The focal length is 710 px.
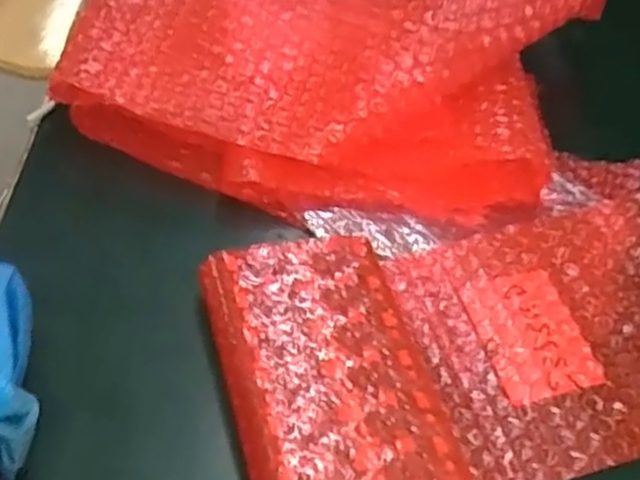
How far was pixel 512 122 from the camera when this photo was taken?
1.380 ft

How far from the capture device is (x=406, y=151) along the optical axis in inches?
16.49

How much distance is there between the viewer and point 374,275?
357 mm

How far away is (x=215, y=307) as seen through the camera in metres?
0.34

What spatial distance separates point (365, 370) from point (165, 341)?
10.0 cm

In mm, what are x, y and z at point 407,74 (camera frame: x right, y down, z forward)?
(49, -93, 413)

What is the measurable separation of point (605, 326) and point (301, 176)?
180 mm

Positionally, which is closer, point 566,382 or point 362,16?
point 566,382

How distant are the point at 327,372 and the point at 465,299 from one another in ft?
0.33

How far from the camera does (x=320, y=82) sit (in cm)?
42.0

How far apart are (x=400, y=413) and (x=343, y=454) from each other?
3.3 cm

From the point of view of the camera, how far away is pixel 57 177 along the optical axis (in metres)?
0.41

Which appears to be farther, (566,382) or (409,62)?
(409,62)

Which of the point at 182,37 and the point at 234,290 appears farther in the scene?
the point at 182,37

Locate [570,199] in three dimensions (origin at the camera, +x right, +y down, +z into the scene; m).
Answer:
(0.146, -0.023, 0.424)

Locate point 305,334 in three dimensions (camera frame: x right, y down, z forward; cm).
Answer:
(-0.7, 4.4, 32.3)

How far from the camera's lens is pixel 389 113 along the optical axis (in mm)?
412

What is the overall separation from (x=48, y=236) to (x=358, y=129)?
0.18 m

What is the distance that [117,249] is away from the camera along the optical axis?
373 millimetres

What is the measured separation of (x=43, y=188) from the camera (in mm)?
396

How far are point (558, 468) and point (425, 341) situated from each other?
3.37 inches
